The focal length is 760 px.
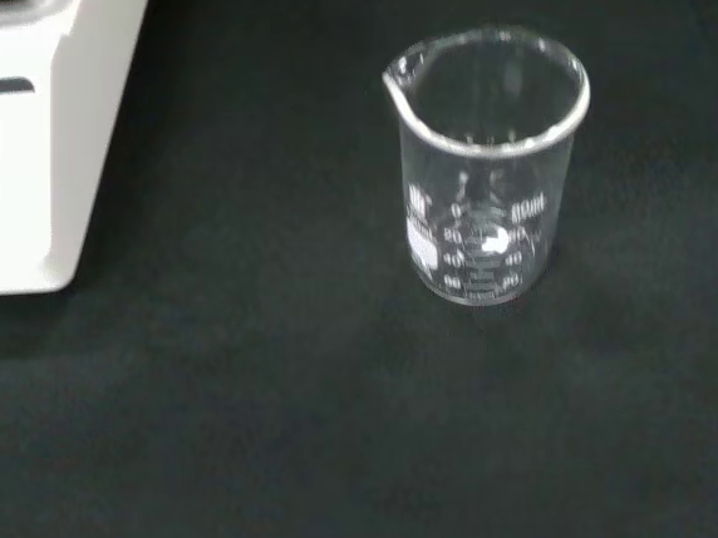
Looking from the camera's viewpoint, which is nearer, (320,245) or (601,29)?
(320,245)

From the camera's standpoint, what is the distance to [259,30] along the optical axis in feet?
1.19

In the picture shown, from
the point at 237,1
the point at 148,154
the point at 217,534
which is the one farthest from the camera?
the point at 237,1

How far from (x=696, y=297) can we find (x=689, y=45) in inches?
5.25

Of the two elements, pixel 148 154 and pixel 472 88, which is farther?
pixel 148 154

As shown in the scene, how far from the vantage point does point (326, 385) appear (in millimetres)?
247

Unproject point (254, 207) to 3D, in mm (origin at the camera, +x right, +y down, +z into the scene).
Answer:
(-40, -24, 296)

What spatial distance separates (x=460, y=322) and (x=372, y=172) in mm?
78

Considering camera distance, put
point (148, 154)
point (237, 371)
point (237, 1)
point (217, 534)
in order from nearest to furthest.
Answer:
point (217, 534) → point (237, 371) → point (148, 154) → point (237, 1)

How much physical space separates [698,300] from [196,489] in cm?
17.2

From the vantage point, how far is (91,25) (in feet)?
0.99

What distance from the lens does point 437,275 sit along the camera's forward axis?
0.835 feet

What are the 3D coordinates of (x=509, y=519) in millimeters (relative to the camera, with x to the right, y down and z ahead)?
(43, 71, 218)

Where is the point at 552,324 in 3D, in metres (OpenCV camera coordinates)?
(0.064, 0.018, 0.254)

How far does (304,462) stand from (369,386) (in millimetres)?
32

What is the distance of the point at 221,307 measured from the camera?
0.883 feet

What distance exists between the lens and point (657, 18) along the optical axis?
344mm

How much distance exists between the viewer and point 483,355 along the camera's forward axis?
0.25 metres

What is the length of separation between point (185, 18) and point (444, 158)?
0.22 metres

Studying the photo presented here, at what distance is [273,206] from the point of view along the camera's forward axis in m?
0.30

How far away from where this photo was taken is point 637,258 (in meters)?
0.27

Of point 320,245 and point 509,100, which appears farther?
point 320,245

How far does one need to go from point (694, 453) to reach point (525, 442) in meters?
0.05
